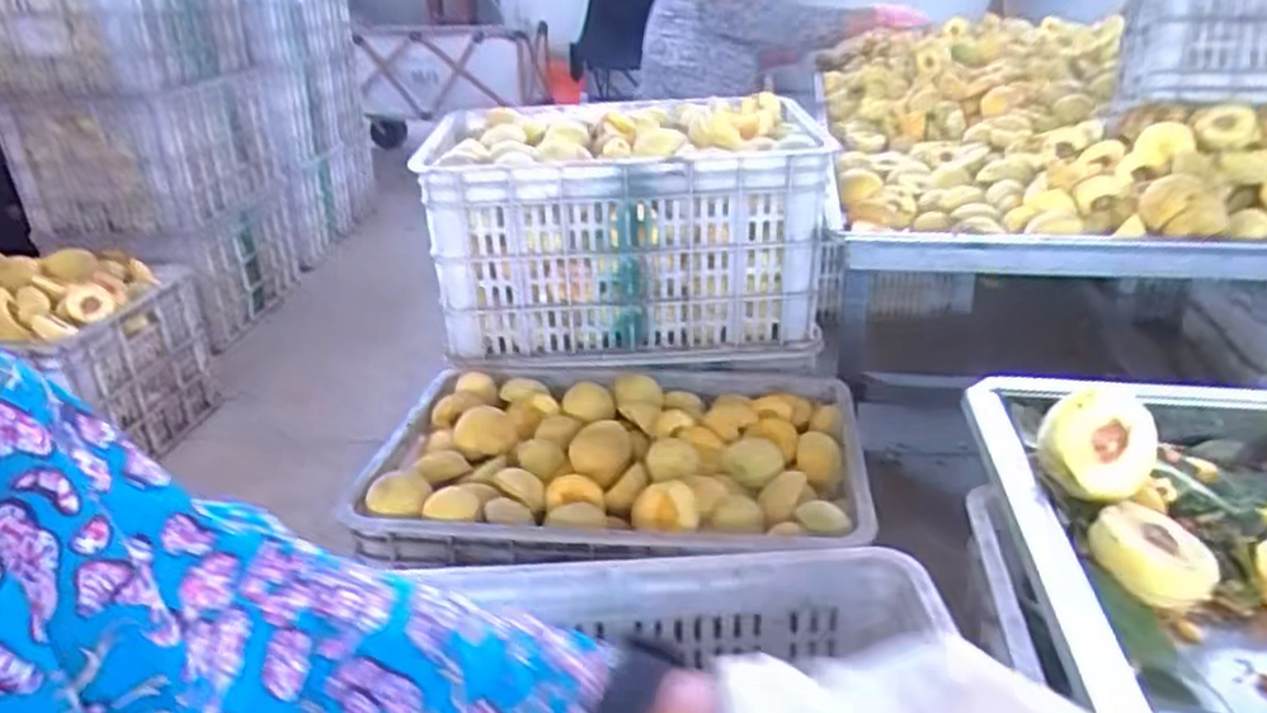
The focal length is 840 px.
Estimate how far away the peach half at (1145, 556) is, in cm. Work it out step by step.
Opposite edges: (1096, 516), (1210, 598)
Physical size: about 8.2 cm
Apparent size = sqrt((1210 - 1096)^2 + (598 - 516)^2) = 140 px
Distance from the camera = focal length * physical size / apparent size = 840 * 8.2 / 140 = 49.2 cm
